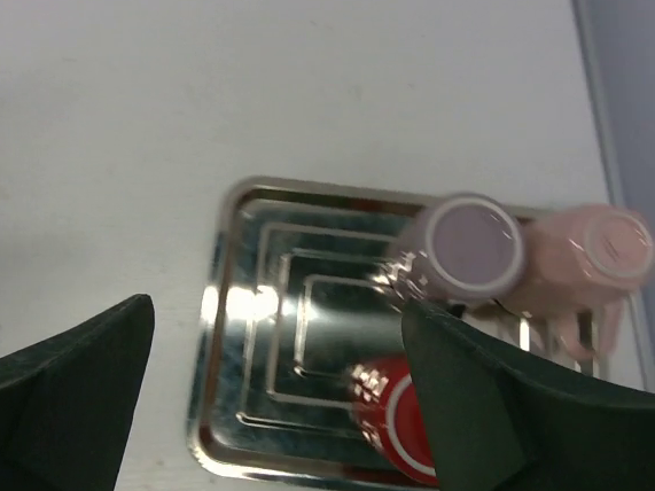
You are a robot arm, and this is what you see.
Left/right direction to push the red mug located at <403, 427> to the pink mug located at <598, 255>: right.
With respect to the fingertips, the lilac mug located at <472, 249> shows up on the right side of the frame.
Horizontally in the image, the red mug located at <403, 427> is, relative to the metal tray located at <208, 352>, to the right.
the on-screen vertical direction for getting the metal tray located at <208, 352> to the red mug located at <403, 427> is down
